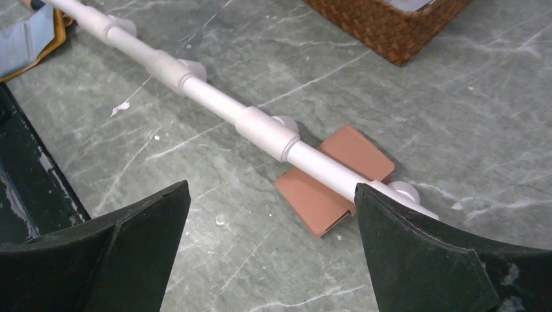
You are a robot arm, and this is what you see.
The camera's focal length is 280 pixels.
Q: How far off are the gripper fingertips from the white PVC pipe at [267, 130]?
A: Around 6 inches, I'd say.
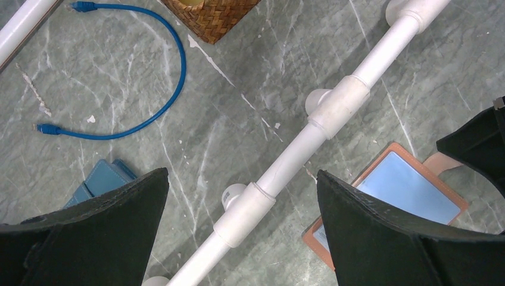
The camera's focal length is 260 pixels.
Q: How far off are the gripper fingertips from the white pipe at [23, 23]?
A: Around 17 inches, I'd say.
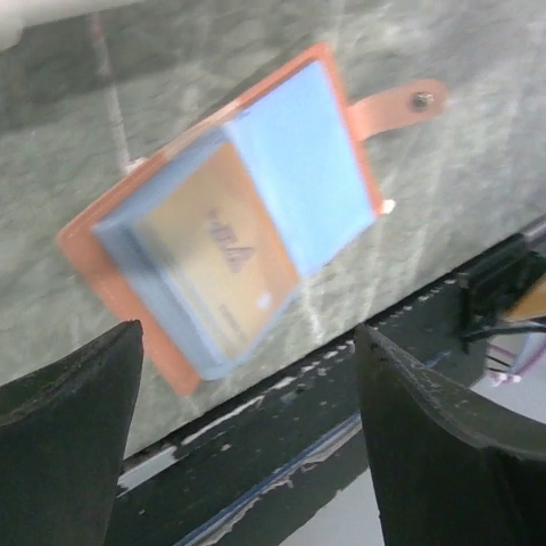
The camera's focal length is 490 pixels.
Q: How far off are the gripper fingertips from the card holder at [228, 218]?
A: Around 3 inches, I'd say.
